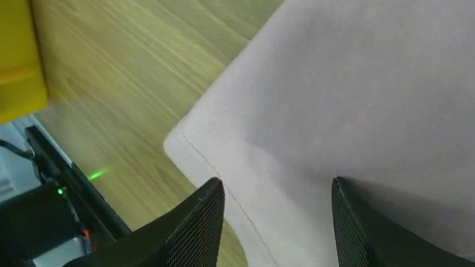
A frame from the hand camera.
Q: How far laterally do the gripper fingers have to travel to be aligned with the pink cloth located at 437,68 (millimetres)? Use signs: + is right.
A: 44
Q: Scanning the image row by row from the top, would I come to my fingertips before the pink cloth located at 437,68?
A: no
